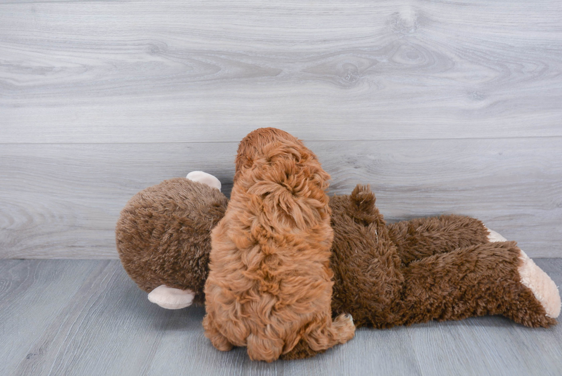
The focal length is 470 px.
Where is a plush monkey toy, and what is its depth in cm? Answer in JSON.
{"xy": [356, 260], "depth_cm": 64.8}
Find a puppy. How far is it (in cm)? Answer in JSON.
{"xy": [273, 254], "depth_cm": 56.7}
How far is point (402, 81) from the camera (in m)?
0.722
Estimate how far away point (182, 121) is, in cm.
75.4
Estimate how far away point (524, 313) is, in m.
0.646
